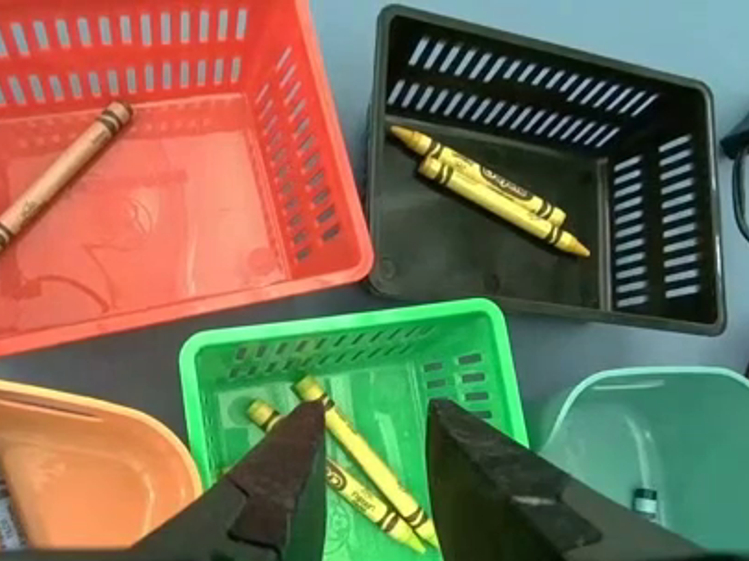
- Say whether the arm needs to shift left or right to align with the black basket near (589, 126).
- right
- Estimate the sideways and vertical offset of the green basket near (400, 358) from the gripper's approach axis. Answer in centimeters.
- right by 2.3 centimeters and down by 4.5 centimeters
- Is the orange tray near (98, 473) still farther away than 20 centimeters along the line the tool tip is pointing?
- no
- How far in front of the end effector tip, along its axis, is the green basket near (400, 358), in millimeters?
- 138 millimeters
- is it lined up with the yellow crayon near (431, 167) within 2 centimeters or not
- no
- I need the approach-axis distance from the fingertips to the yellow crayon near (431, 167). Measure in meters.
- 0.180 meters
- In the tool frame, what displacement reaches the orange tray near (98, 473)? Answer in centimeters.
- left by 9.2 centimeters, down by 7.1 centimeters and forward by 9.1 centimeters
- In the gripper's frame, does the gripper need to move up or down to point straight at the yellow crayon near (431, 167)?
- up
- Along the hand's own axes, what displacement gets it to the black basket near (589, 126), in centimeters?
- right by 11.4 centimeters, up by 4.6 centimeters and forward by 19.9 centimeters
